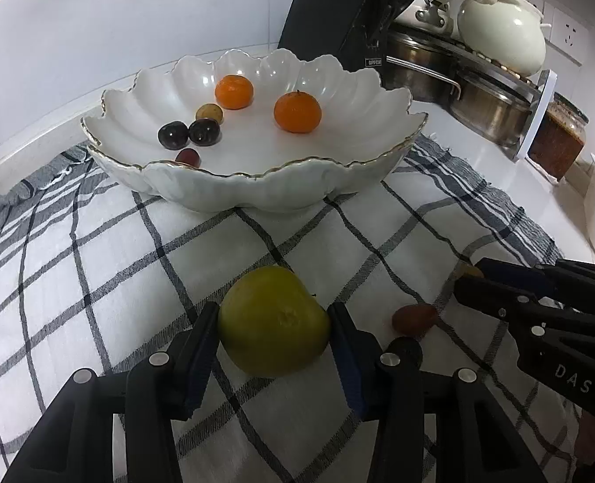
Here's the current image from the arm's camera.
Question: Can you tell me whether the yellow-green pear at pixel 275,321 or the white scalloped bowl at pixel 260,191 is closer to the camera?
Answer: yellow-green pear

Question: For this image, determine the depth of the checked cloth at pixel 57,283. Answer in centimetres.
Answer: 13.3

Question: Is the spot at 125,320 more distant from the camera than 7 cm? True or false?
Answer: True

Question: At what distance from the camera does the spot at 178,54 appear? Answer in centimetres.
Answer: 28.0

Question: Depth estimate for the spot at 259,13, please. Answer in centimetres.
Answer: 31.1

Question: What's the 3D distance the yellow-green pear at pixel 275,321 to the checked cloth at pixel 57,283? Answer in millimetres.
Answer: 164

